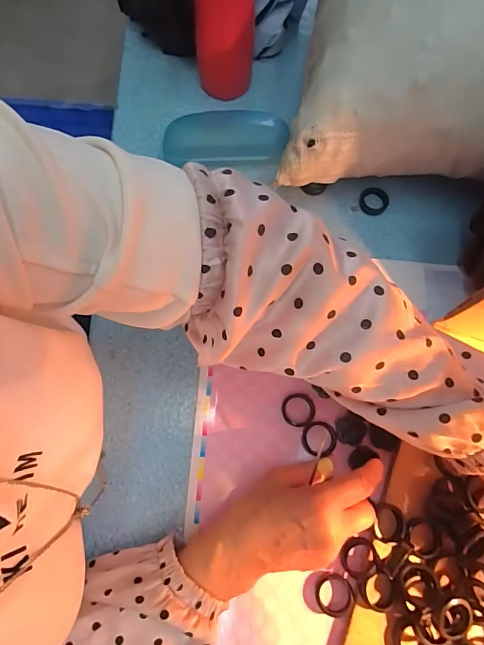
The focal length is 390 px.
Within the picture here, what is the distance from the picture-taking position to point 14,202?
0.16 meters

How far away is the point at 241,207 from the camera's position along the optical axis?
0.21 metres

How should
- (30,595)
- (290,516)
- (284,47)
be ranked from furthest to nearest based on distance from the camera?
(284,47) > (290,516) > (30,595)

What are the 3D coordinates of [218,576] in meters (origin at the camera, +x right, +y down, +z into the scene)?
(-0.018, 0.199, 0.309)

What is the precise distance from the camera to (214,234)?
0.698 ft

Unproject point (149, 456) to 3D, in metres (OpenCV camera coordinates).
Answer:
(-0.091, 0.133, 0.388)

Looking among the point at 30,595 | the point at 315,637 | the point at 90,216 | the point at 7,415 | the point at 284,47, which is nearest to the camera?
the point at 90,216

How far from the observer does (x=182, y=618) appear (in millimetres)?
292

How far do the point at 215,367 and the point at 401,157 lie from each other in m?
0.29

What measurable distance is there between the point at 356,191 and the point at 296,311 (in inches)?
11.87

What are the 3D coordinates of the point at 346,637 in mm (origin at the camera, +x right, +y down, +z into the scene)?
(91, 272, 341)

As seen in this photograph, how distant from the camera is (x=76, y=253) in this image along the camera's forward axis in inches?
6.91

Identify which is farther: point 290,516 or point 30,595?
point 290,516

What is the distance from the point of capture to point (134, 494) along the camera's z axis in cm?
38.0

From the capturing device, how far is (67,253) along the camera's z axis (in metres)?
0.17

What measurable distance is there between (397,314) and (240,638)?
0.32 metres

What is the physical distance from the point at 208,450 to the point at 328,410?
0.13 meters

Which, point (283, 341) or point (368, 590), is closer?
point (283, 341)

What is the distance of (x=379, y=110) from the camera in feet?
1.20

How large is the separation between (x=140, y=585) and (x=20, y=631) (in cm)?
10.4

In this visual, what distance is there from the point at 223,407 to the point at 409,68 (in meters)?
0.36

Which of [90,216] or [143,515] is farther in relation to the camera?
[143,515]

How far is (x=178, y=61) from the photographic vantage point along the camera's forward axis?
0.52 meters
